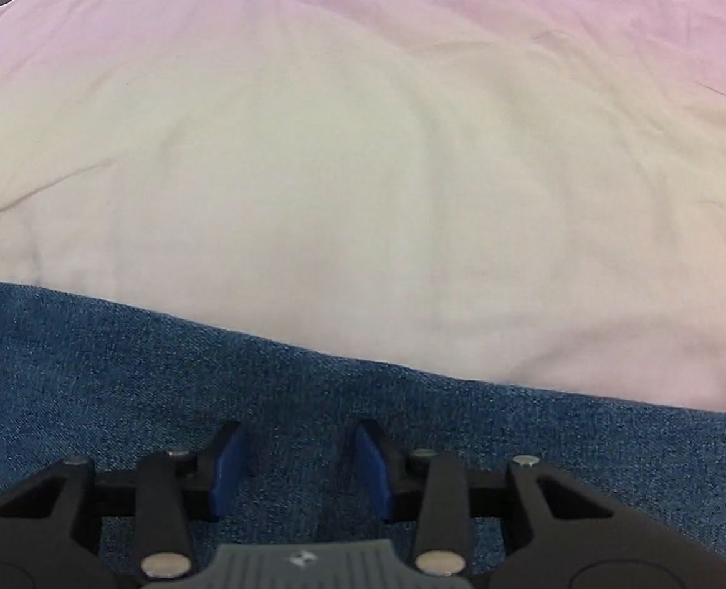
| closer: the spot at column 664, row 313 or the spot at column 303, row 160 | spot at column 664, row 313 |
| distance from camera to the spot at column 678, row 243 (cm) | 17 |
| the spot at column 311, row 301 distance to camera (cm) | 15 |
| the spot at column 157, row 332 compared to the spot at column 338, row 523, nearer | spot at column 338, row 523 |
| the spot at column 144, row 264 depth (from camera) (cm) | 16 |
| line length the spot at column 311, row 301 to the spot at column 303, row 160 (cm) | 7 |
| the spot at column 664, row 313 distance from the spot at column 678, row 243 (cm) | 4 |
